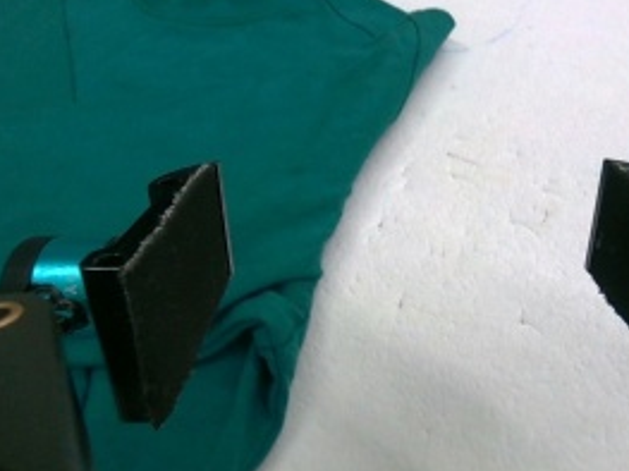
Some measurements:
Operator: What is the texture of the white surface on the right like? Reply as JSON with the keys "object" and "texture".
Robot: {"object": "white surface", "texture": "slightly bumpy with small dents"}
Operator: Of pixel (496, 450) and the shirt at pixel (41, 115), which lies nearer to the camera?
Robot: pixel (496, 450)
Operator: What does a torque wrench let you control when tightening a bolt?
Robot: It lets you control how much turning force is applied to the bolt.
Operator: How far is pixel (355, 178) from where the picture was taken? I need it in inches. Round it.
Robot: 8
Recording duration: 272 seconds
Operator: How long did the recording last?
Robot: 272 seconds
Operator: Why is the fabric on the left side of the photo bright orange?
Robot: The fabric isn't orange; it is a dark teal green.
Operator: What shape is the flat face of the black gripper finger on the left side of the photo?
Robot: It is roughly rectangular, looking slanted from this angle.
